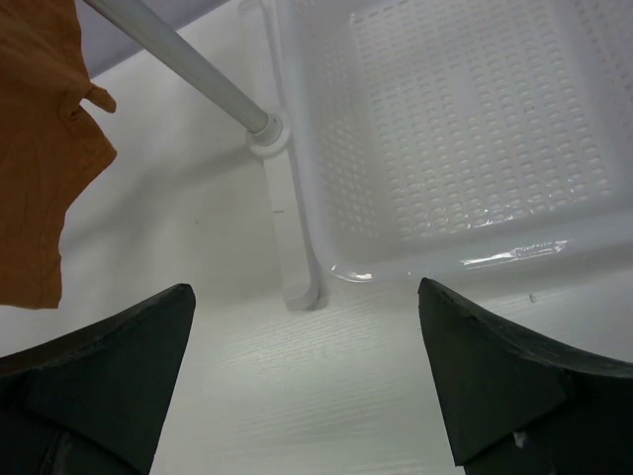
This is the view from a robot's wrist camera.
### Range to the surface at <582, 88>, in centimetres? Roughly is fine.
Approximately 34 cm.

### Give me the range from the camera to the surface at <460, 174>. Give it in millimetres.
Approximately 358 mm.

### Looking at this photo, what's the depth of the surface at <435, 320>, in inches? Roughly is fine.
Approximately 5 in.

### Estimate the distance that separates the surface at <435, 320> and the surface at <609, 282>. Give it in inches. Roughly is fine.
Approximately 10 in.

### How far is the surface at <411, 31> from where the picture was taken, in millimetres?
Approximately 406 mm.

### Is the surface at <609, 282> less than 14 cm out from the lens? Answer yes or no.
No.

